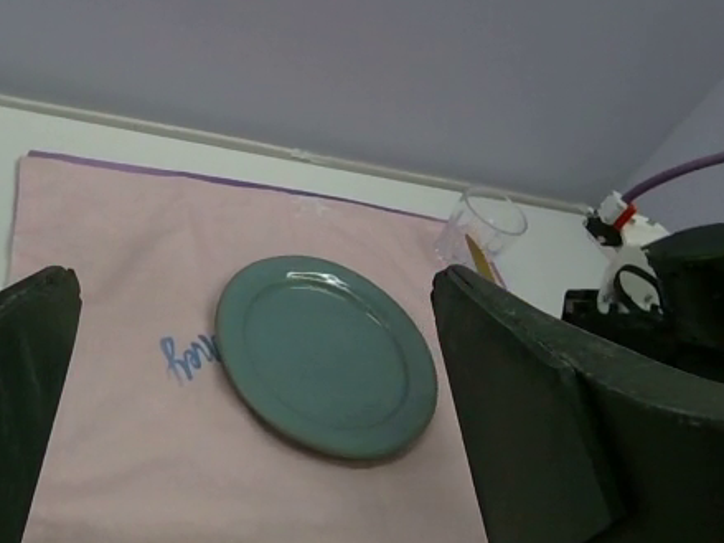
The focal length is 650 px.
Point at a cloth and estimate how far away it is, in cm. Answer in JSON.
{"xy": [169, 489], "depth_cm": 45.4}
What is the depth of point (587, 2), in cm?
78.5
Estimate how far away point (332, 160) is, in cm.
86.8
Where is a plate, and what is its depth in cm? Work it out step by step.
Position in the image: (330, 362)
Edges: (224, 290), (426, 425)
Span in pixels = √((426 − 224)² + (425 − 290)²) = 243 px
Physical span ≈ 21.6 cm
Depth = focal length × physical span / span in pixels = 650 × 21.6 / 243 = 57.8 cm
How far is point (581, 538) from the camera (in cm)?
8.0
